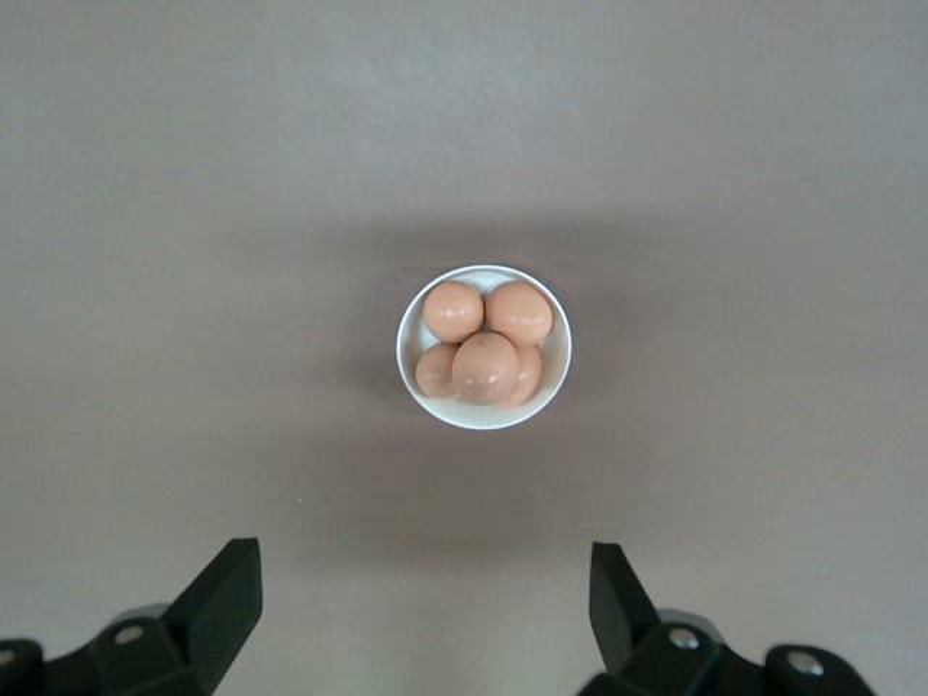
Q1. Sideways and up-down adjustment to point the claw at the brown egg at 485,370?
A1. right: 2.4 cm, then up: 2.2 cm

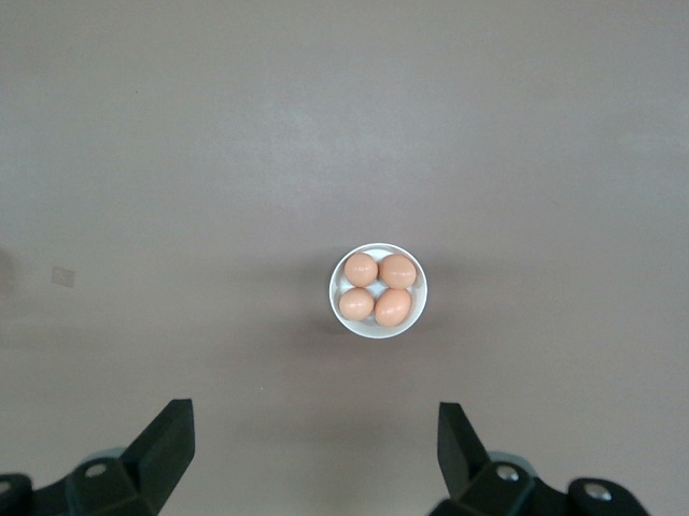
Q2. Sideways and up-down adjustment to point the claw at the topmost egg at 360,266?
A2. right: 2.9 cm, then up: 1.3 cm

